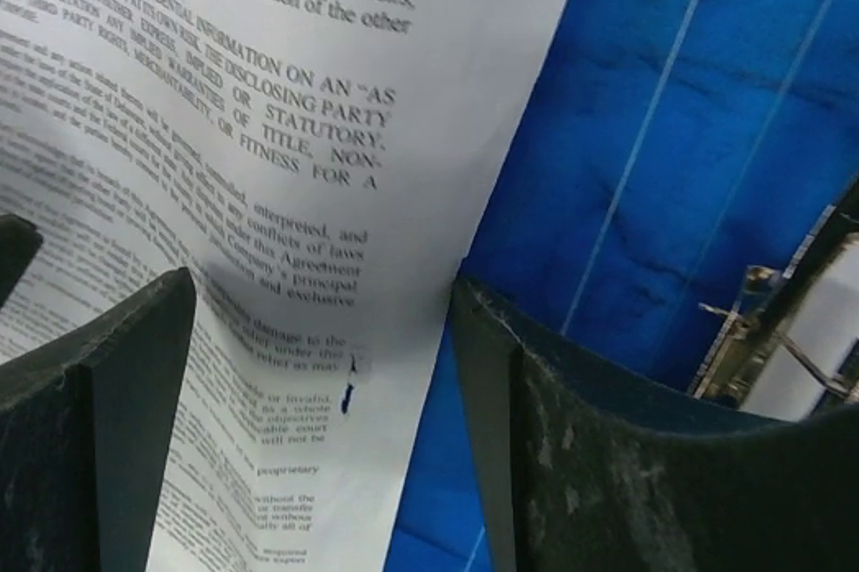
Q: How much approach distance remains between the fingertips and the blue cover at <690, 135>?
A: 6 mm.
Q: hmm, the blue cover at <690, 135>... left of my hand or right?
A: Right.
